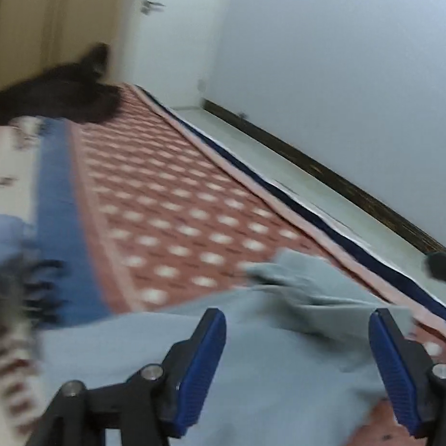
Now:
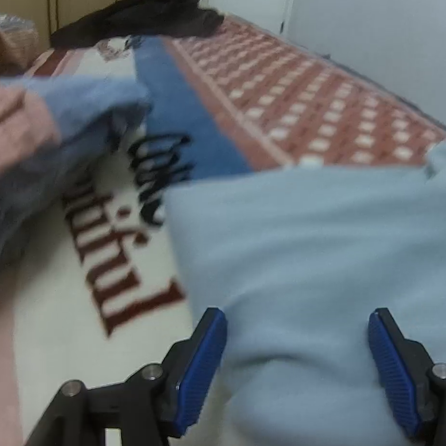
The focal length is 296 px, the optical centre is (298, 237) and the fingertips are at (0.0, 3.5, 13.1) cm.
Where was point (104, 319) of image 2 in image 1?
[16, 427]
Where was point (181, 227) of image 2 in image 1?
[54, 369]
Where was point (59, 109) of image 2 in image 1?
out of view
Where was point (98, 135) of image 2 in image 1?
out of view
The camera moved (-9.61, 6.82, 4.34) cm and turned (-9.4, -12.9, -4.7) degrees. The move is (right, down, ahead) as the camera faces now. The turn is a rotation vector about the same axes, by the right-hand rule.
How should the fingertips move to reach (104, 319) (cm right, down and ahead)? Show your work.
In image 1: (16, 427)
Lens distortion: too large to triangulate
Depth by eye ≈ 14.2 cm
Right of the camera ≈ -11.4 cm
Down from the camera ≈ 4.8 cm
From the fingertips = (right, down, depth) - fingertips = (-11.4, 4.8, 14.2) - (0.0, 3.5, 13.1) = (-11.4, 1.3, 1.1) cm
Would closing now pinch that exact spot? no
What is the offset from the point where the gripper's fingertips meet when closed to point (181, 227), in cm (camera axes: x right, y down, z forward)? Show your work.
In image 1: (54, 369)
Lens distortion: too large to triangulate
Depth by eye ≈ 16.2 cm
Right of the camera ≈ -6.8 cm
Down from the camera ≈ -0.6 cm
From the fingertips = (right, down, depth) - fingertips = (-6.8, -0.6, 16.2) - (0.0, 3.5, 13.1) = (-6.8, -4.1, 3.1) cm
Would closing now pinch that exact spot? no
